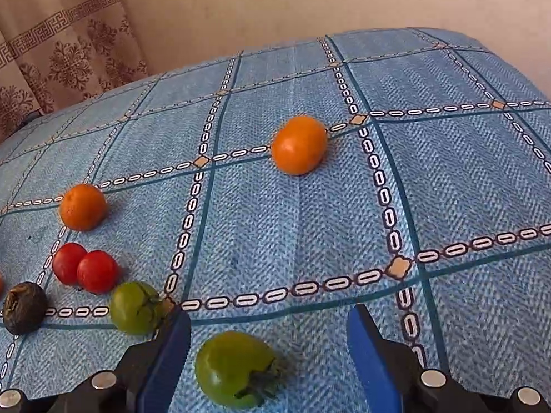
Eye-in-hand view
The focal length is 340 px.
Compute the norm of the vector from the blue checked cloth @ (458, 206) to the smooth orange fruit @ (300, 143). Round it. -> 10 cm
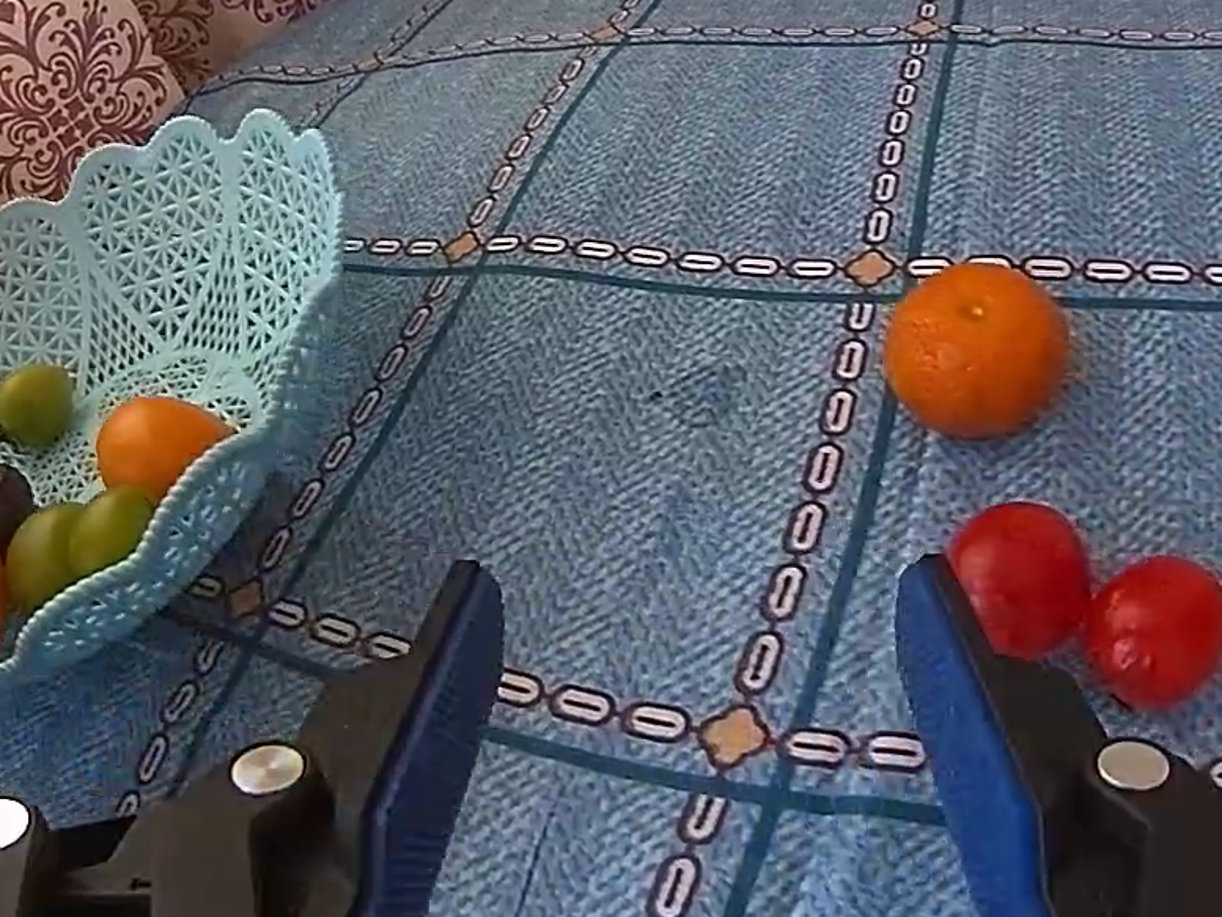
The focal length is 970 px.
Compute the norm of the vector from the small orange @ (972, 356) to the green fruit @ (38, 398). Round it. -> 28 cm
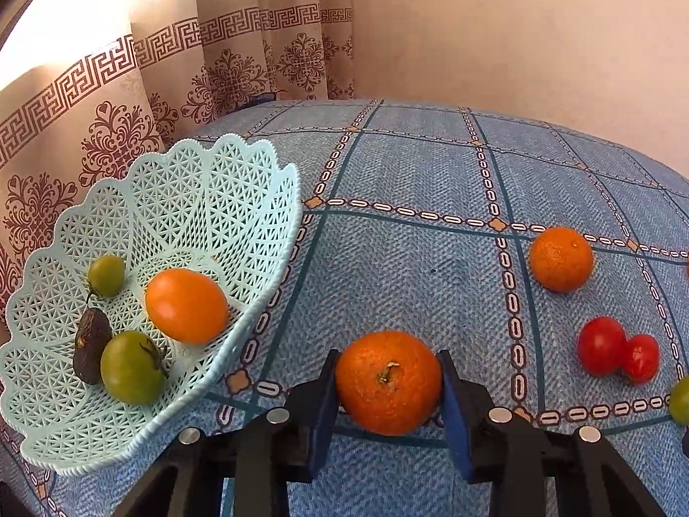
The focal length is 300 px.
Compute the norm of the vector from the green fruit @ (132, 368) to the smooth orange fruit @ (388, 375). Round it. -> 11 cm
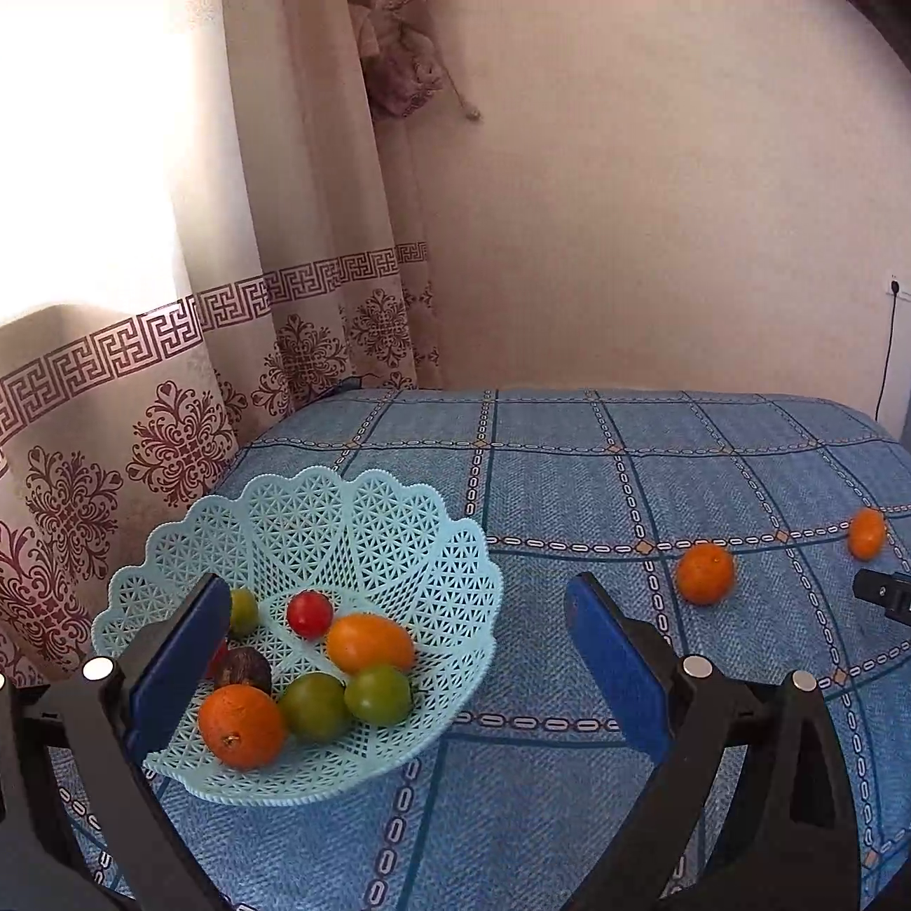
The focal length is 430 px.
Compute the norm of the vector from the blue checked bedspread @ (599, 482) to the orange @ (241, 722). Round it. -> 31 cm
